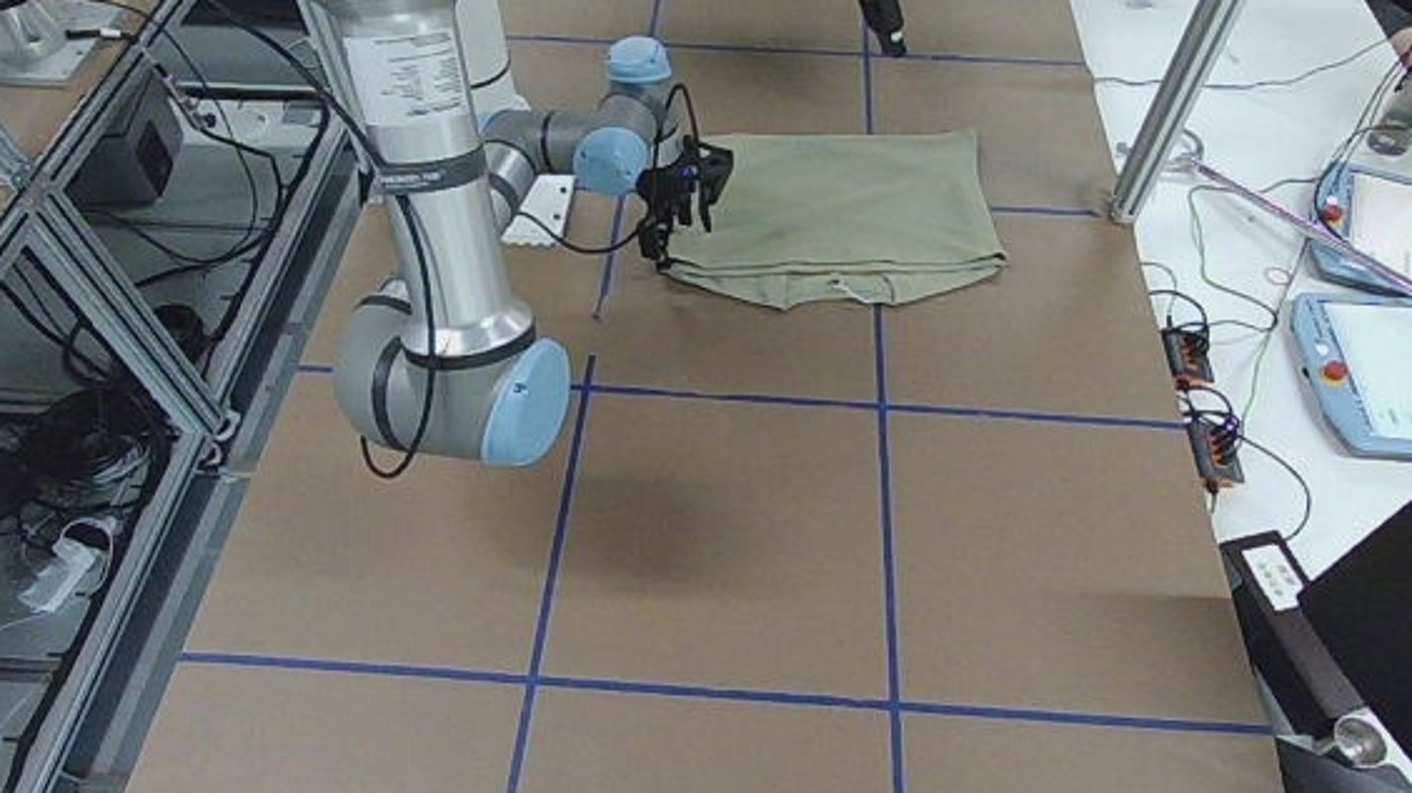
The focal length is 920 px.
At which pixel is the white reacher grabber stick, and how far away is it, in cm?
(1290, 216), 158.4 cm
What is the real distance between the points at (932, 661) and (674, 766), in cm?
30.8
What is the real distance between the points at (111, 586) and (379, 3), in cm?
168.1
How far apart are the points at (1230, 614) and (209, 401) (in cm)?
204.5
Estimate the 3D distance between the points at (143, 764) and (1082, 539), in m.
1.077
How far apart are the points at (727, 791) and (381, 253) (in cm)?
92.3
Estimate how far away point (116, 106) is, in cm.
170.2
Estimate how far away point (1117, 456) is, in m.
1.192
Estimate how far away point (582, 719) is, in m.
0.998
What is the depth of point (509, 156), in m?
1.051
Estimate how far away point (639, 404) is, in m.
1.236
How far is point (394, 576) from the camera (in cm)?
109.1
